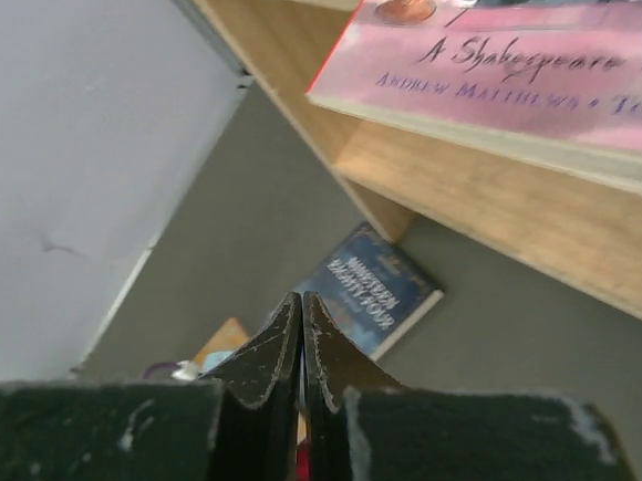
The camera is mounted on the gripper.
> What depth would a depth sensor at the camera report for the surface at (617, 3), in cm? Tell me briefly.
Maybe 9.5 cm.
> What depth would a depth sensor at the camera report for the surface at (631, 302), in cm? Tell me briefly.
Maybe 26.6 cm.
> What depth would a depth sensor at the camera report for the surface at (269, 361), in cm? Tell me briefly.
Maybe 8.7 cm.
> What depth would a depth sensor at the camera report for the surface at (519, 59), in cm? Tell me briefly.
Maybe 10.2 cm.
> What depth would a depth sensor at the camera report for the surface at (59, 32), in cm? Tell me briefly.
Maybe 60.4 cm.
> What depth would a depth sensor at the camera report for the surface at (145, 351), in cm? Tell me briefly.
Maybe 68.4 cm.
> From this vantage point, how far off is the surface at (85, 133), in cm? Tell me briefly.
Estimated at 68.4 cm.
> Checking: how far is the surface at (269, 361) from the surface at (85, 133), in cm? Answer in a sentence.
My estimate is 72.8 cm.
